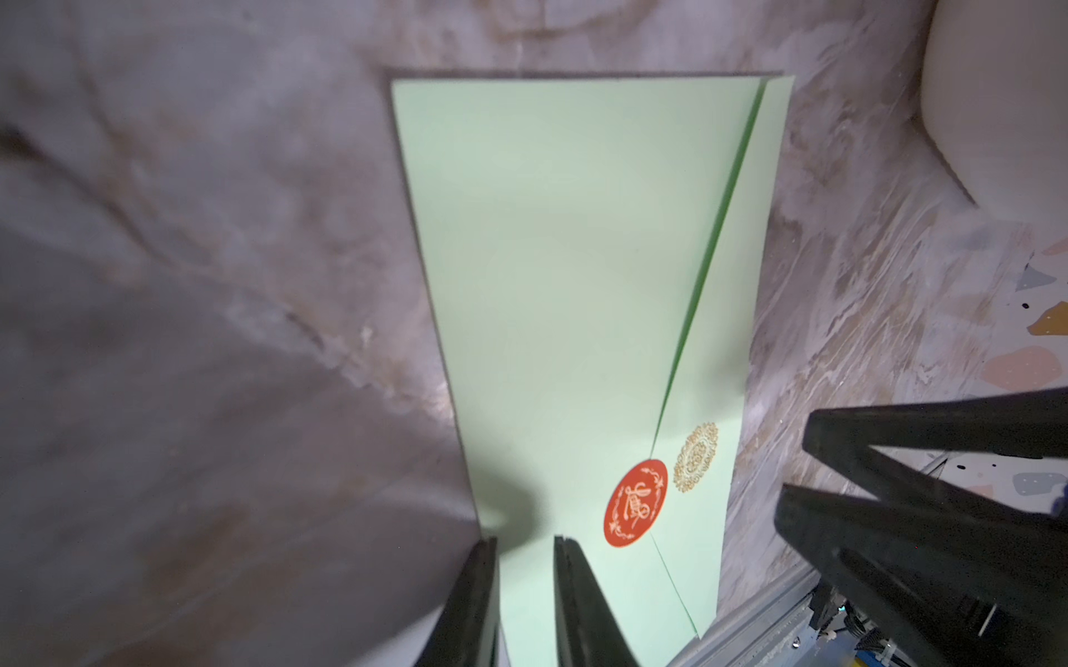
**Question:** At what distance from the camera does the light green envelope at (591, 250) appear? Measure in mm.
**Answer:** Around 85 millimeters.

